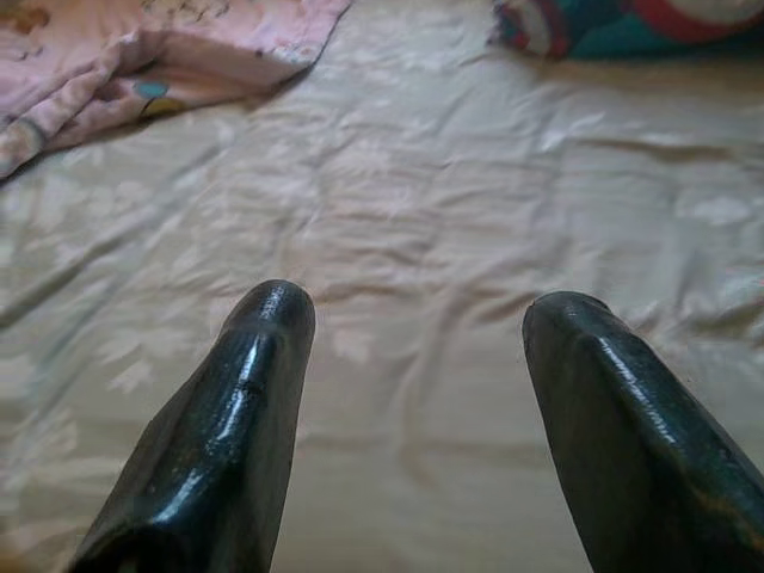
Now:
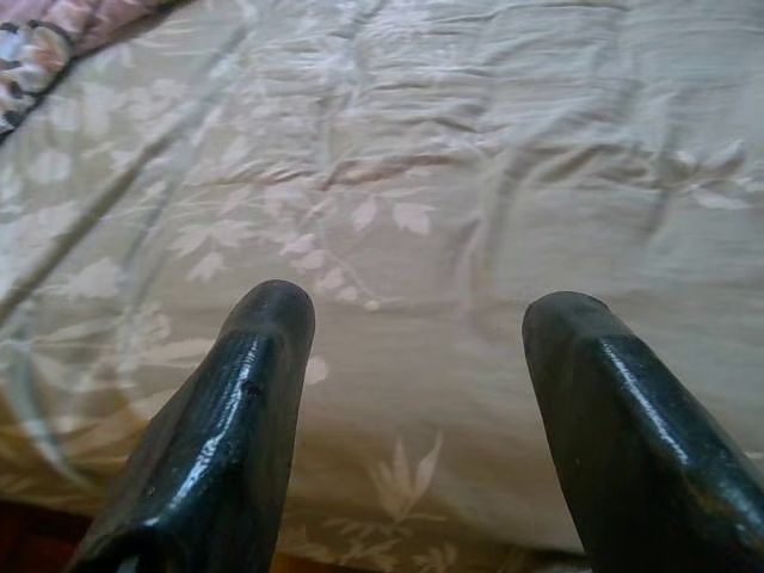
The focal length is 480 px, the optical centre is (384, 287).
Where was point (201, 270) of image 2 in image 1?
[124, 379]
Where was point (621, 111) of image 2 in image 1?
[554, 262]
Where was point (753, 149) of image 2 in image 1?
[667, 311]
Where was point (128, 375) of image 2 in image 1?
[14, 495]
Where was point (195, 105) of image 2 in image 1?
[155, 210]
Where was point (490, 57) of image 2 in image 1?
[440, 201]
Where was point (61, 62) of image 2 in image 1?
[29, 155]
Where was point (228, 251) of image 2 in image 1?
[158, 362]
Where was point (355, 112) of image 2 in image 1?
[309, 236]
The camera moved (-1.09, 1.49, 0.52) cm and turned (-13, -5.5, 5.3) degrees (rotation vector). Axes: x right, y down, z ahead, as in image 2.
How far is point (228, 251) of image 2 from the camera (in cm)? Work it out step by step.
In image 1: (158, 362)
Lens distortion: small
Without the rotation = (158, 362) rotated by (13, 5.5, -5.3) degrees = (217, 269)
Shift in y = 269 - 251 = 18 px
Pixels from centre = 269 - 287 = -18 px
Depth = (focal length × move down - pixels from centre × move ahead) / shift = (480 × 1.49 - (-18) × 0.52) / 18 = (715.2 - (-9.36)) / 18 = 724.56 / 18 = 40.3 cm
